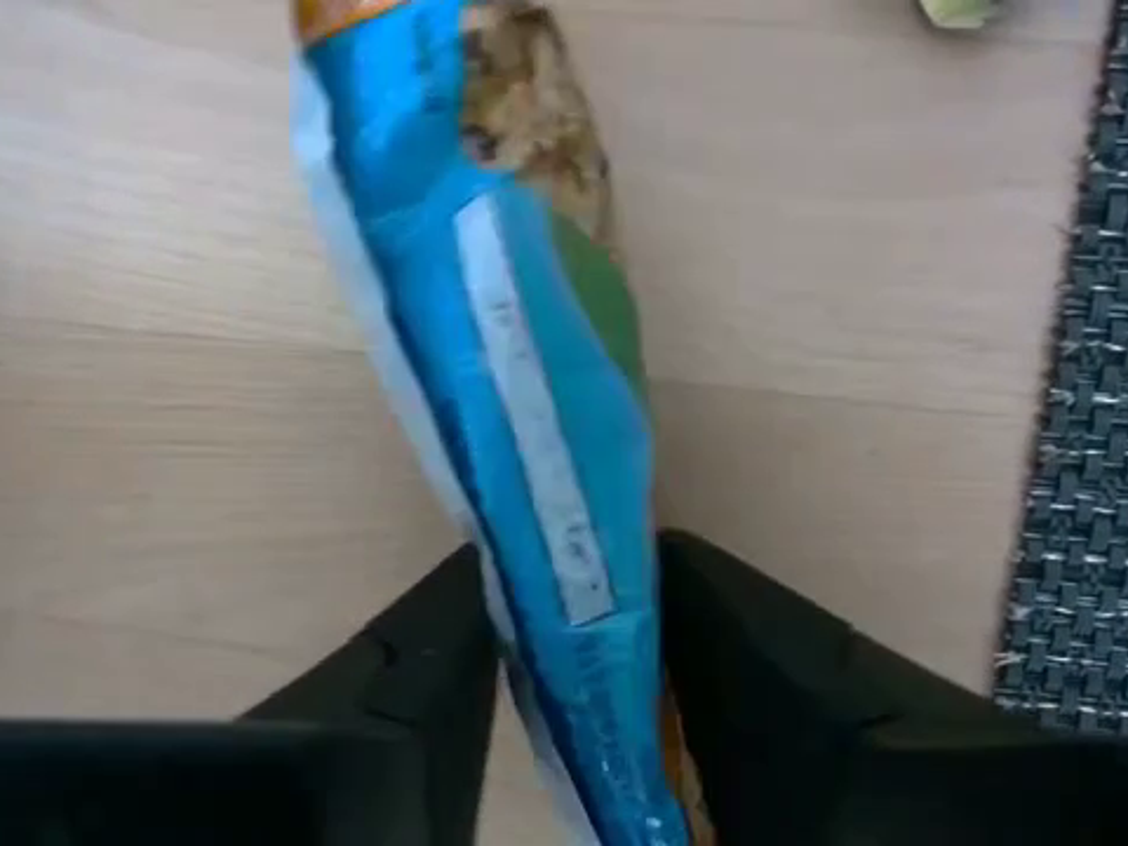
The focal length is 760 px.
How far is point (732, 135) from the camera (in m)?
0.101
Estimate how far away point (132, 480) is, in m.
0.117
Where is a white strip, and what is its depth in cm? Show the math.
Pixel: (515, 365)
Edge pixels: (466, 207), (594, 620)
Span in the image = √((594 − 466)² + (620 − 207)²) = 432 px
True span ≈ 4.4 cm
Distance = focal length × true span / span in the image = 760 × 4.4 / 432 = 7.7 cm
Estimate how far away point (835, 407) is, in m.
0.101
